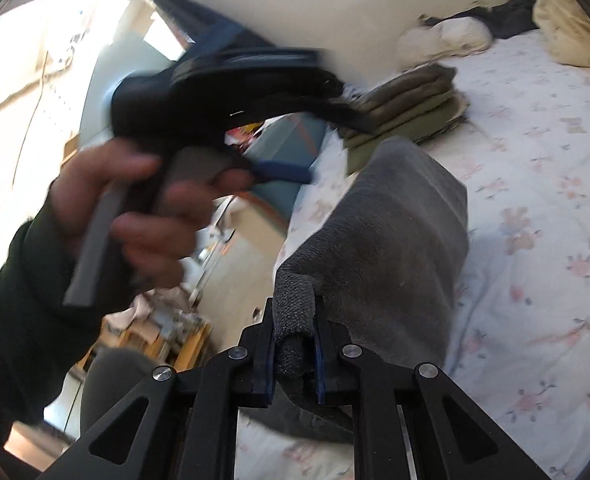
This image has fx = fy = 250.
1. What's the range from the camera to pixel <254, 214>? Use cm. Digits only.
93.2
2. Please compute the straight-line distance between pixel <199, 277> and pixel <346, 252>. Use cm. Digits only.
248.4
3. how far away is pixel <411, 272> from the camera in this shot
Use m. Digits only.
0.147
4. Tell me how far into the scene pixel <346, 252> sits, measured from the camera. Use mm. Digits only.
129
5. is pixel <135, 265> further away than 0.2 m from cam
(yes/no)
no
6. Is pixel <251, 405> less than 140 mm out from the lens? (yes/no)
yes
